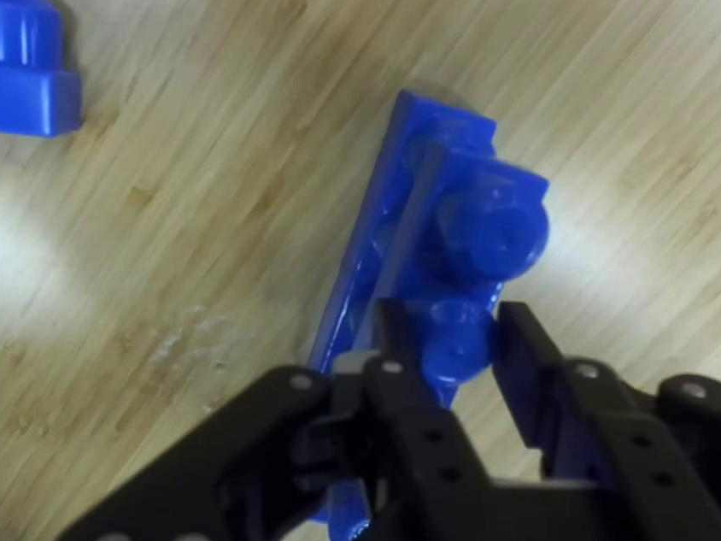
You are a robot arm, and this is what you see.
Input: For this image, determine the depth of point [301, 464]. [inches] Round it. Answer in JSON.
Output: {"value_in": 5}
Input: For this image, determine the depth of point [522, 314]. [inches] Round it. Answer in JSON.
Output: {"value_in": 6}
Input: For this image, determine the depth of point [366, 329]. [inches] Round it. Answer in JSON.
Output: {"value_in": 7}
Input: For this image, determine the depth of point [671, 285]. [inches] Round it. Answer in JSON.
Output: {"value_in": 11}
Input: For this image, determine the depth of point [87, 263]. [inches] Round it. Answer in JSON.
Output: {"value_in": 9}
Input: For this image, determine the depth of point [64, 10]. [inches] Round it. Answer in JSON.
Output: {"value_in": 8}
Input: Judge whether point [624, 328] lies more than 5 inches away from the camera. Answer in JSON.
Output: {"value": true}
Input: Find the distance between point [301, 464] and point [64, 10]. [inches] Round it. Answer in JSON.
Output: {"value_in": 6}
